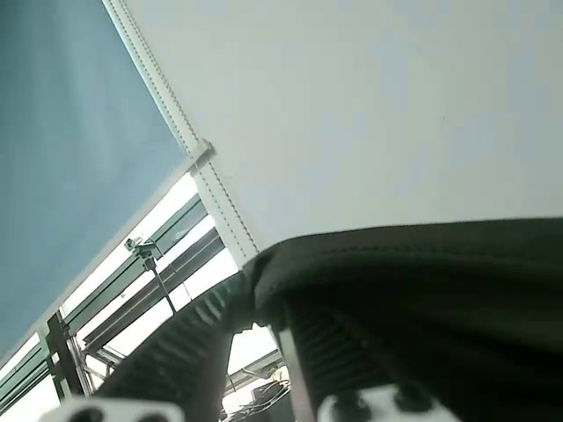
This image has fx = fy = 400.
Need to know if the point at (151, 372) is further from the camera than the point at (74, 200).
No.
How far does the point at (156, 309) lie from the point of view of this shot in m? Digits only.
1.48
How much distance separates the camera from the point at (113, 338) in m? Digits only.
1.60
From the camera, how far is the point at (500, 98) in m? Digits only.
0.62
